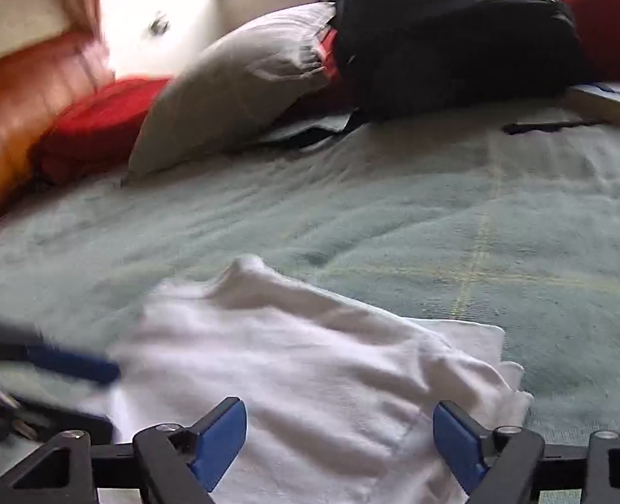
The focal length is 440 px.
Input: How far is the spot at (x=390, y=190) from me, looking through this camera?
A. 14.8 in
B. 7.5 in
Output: A. 14.8 in
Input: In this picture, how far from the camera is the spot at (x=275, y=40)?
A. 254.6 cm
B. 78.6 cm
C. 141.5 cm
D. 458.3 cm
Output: B. 78.6 cm
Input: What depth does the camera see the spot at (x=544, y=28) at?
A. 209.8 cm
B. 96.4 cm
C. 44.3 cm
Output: C. 44.3 cm
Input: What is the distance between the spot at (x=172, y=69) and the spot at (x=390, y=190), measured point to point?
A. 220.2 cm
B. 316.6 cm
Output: A. 220.2 cm
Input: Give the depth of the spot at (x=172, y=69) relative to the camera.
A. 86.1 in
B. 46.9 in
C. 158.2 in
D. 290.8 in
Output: A. 86.1 in
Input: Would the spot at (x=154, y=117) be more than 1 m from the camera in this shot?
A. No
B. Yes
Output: A. No
